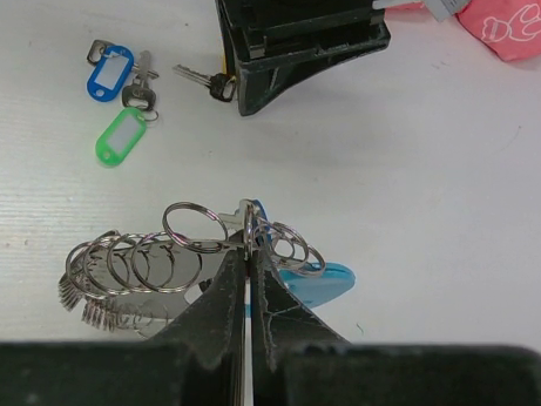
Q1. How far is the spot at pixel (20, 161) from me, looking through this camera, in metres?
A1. It's roughly 0.293m from the lens.

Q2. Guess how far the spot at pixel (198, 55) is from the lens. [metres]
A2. About 0.374m.

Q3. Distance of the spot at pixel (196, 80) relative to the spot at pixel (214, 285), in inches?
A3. approx 11.2in

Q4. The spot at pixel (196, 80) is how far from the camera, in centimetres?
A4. It's about 36.4cm away.

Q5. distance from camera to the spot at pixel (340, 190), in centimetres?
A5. It's about 38.8cm away.

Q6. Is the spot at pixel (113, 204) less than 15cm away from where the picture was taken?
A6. Nope.

